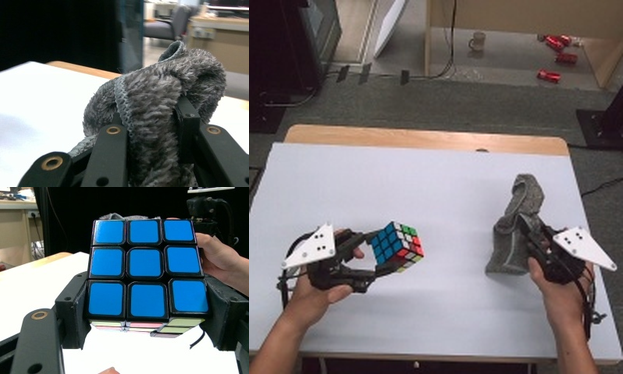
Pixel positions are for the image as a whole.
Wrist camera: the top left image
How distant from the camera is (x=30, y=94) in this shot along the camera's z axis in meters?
0.455

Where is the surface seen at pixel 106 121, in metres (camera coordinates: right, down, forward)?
(-0.010, 0.016, 0.097)

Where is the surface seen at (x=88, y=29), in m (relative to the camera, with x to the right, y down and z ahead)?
(-0.308, -0.553, 1.486)

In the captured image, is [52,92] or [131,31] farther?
[131,31]

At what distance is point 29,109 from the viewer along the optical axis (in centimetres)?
39.1

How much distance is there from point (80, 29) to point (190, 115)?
1.600 metres

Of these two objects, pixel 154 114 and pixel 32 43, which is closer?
pixel 154 114

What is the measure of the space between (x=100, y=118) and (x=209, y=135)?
0.057 m

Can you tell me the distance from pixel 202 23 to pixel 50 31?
1.262 meters

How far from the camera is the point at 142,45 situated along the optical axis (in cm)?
217.3

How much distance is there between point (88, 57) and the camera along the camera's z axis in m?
1.619

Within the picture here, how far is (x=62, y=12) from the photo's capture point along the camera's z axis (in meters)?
1.481

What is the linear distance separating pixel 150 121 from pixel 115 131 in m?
0.016

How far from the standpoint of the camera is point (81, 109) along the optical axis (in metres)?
0.379

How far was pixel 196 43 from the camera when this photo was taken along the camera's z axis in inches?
56.74

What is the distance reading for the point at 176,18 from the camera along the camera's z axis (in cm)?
329.7

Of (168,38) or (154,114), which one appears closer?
(154,114)
